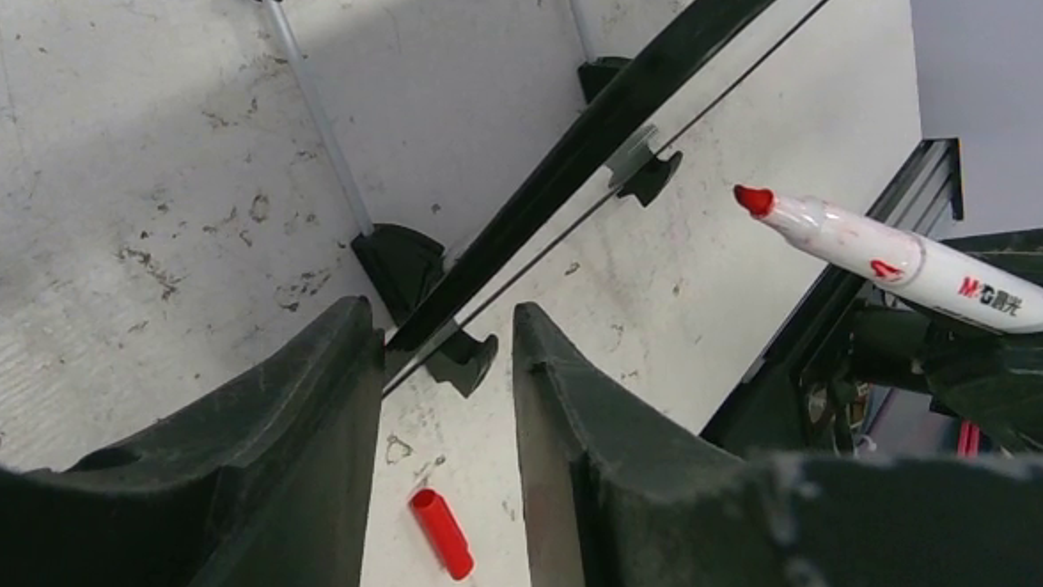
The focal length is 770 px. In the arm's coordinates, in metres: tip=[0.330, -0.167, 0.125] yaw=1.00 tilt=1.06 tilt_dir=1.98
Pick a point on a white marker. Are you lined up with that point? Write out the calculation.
White marker: pixel (907, 263)
Spot straight below the gripper: (183, 263)
Offset right in the image ≈ 0.033 m
Offset up in the image ≈ 0.014 m
Image right, in the arm's axes = (cos(yaw), sin(yaw)) = (cos(1.00), sin(1.00)) = (0.540, 0.841)
Image up, in the arm's axes = (-sin(yaw), cos(yaw)) = (-0.841, 0.540)
Move = offset right × image right + offset up × image up = 0.033 × (0.540, 0.841) + 0.014 × (-0.841, 0.540) = (0.006, 0.035) m
Goal = tip + move = (0.330, -0.167) + (0.006, 0.035) = (0.336, -0.132) m
Distance to move = √(0.006² + 0.035²) = 0.036 m
Lined up (within 0.02 m)? 0.036 ≥ 0.02, so no
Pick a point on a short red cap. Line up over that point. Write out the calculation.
Short red cap: pixel (426, 502)
Spot straight below the gripper: (183, 263)
Offset right in the image ≈ 0.095 m
Offset up in the image ≈ -0.102 m
Image right, in the arm's axes = (cos(yaw), sin(yaw)) = (cos(1.00), sin(1.00)) = (0.540, 0.841)
Image up, in the arm's axes = (-sin(yaw), cos(yaw)) = (-0.841, 0.540)
Move = offset right × image right + offset up × image up = 0.095 × (0.540, 0.841) + (-0.102) × (-0.841, 0.540) = (0.137, 0.025) m
Goal = tip + move = (0.330, -0.167) + (0.137, 0.025) = (0.467, -0.142) m
Distance to move = √(0.137² + 0.025²) = 0.139 m
Already lined up (within 0.02 m)? 0.139 ≥ 0.02, so no
